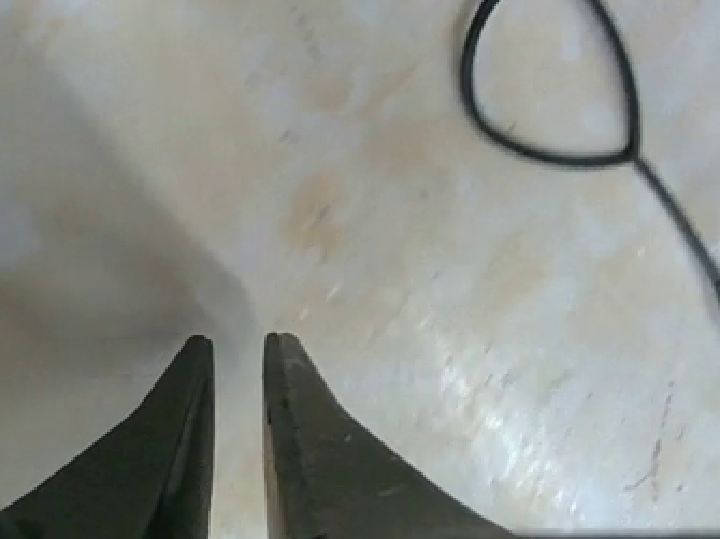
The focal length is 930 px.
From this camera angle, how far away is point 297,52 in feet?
0.49

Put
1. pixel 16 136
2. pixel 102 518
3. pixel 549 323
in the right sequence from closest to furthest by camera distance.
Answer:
pixel 102 518
pixel 16 136
pixel 549 323

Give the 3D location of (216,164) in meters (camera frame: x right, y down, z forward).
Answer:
(-0.023, -0.017, 0.147)

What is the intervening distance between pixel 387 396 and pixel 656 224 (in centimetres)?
7.3

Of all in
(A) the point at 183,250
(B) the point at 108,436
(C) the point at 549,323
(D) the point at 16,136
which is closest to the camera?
(B) the point at 108,436

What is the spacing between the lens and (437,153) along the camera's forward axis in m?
0.17

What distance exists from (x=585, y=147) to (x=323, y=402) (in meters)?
0.10

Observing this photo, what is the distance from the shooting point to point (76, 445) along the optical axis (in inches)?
5.81

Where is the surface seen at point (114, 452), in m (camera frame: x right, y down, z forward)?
(-0.025, 0.019, 0.094)

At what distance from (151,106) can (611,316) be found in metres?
0.12

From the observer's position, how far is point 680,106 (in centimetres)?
20.3

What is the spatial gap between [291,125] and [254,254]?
2.2 cm

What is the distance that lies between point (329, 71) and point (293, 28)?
0.01 meters

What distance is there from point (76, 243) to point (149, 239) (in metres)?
0.01

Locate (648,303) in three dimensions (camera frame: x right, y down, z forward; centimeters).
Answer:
(6.3, 0.7, 21.6)

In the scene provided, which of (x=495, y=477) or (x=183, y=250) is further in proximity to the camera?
(x=495, y=477)

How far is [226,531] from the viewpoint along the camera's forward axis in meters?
0.17

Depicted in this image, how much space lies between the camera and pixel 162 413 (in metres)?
0.11

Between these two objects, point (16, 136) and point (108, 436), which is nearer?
point (108, 436)

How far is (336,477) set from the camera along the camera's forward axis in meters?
0.09

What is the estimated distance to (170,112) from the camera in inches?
5.52

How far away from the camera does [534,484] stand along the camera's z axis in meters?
0.21
